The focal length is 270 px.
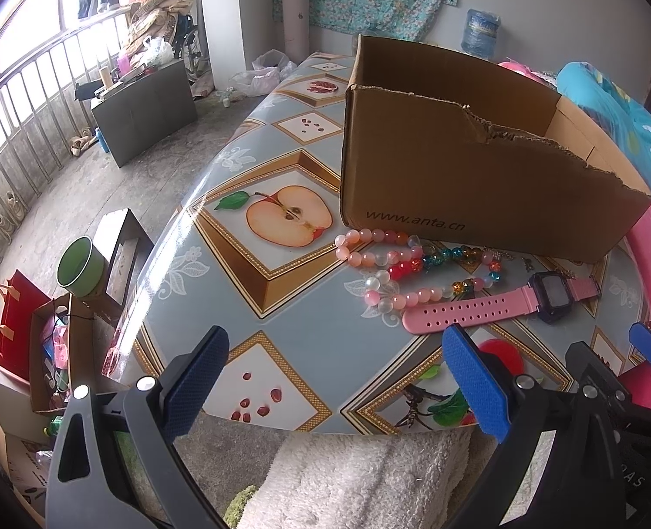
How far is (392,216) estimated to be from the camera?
18.7 centimetres

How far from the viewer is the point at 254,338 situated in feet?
0.53

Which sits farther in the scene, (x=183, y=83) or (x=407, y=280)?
(x=183, y=83)

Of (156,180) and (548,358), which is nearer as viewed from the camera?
(548,358)

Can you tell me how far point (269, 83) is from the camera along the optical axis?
1.34 metres

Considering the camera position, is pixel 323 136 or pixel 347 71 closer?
pixel 323 136

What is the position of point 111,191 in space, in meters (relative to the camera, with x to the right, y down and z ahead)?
(-1.068, -0.347, 0.975)

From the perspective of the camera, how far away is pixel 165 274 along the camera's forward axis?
0.18 m

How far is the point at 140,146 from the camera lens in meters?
1.10

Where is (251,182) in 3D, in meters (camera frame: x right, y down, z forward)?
(-0.071, -0.076, 0.237)

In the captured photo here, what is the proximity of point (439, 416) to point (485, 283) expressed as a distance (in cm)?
10.6

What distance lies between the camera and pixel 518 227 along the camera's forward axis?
0.17 metres

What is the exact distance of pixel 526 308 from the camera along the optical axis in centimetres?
16.2

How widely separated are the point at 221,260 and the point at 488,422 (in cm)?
19.0

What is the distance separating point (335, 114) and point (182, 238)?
0.25 metres

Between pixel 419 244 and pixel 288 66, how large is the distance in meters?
1.76

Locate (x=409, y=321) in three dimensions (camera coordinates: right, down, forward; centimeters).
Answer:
(5.5, 3.8, 16.6)

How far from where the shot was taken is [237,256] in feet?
0.63

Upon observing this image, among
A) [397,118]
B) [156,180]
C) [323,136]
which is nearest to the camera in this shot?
[397,118]

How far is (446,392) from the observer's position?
0.465 ft

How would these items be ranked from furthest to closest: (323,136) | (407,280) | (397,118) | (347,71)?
1. (347,71)
2. (323,136)
3. (407,280)
4. (397,118)

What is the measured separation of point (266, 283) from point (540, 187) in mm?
204

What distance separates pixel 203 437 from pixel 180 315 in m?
0.55
